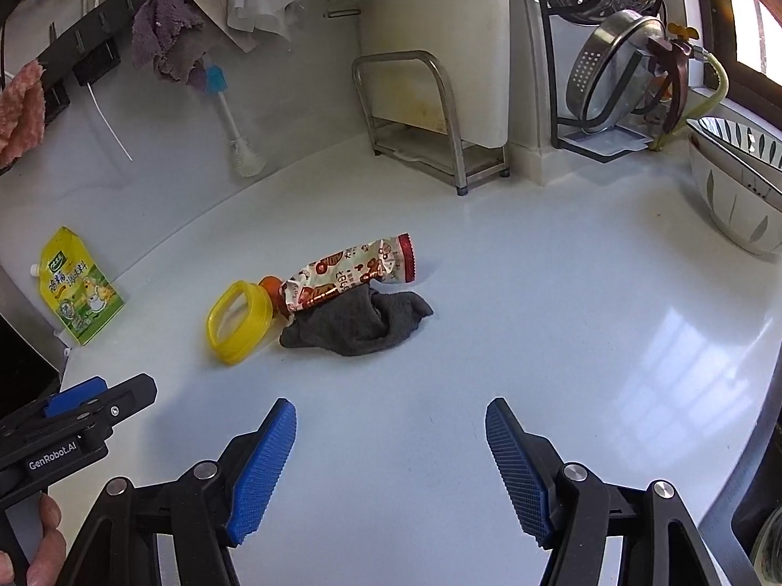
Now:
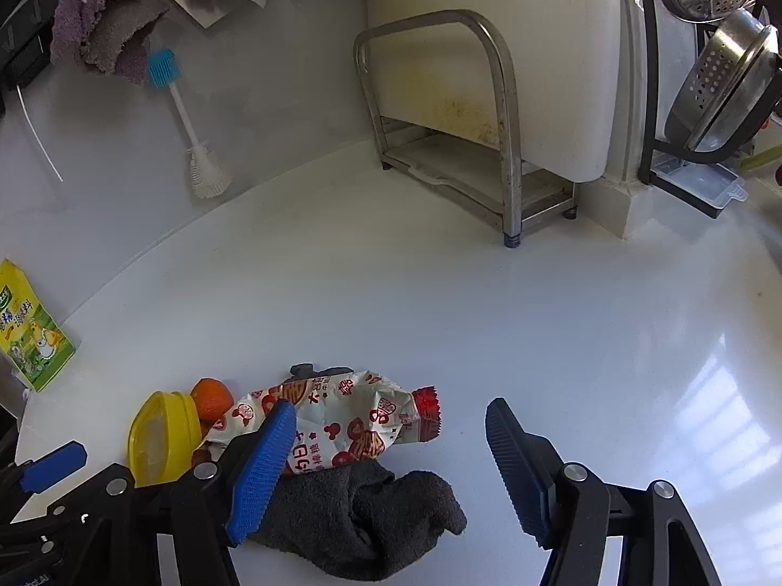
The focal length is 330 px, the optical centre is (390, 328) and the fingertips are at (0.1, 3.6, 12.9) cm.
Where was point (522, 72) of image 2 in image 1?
[455, 87]
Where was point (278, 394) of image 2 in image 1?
[325, 261]
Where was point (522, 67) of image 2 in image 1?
[455, 84]
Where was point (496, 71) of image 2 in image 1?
[441, 87]
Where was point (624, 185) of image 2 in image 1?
[539, 150]
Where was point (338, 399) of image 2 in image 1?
[361, 253]
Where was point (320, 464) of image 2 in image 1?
[353, 282]
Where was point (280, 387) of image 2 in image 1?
[327, 258]
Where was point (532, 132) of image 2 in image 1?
[464, 122]
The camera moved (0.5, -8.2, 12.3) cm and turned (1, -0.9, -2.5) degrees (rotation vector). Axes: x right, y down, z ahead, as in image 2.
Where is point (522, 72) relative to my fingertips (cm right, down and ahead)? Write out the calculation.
Match in image 1: (455, 87)
Lens distortion: too large to triangulate
Depth ~ 12.8 cm
Right of the camera ~ 7.2 cm
Down from the camera ~ -13.9 cm
From the fingertips = (right, down, depth) - fingertips = (7.2, -13.9, 12.8) - (0.1, 3.6, 12.9) = (7.1, -17.5, -0.1) cm
Between the fingers? no
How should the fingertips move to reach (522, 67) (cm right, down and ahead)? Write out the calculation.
Match in image 1: (455, 84)
Lens distortion: too large to triangulate
Depth ~ 12.5 cm
Right of the camera ~ 7.1 cm
Down from the camera ~ -14.1 cm
From the fingertips = (right, down, depth) - fingertips = (7.1, -14.1, 12.5) - (0.1, 3.6, 12.9) = (7.0, -17.7, -0.4) cm
Between the fingers? no
